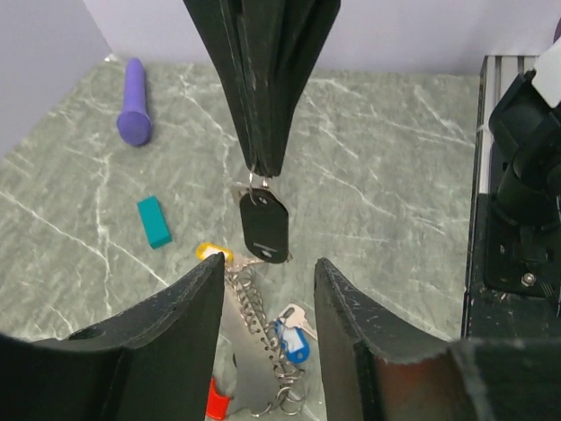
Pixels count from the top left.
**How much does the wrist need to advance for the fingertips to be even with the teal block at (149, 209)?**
~236 mm.

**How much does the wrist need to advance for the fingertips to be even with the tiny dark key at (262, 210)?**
~23 mm.

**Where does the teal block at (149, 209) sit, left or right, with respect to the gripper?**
Left.

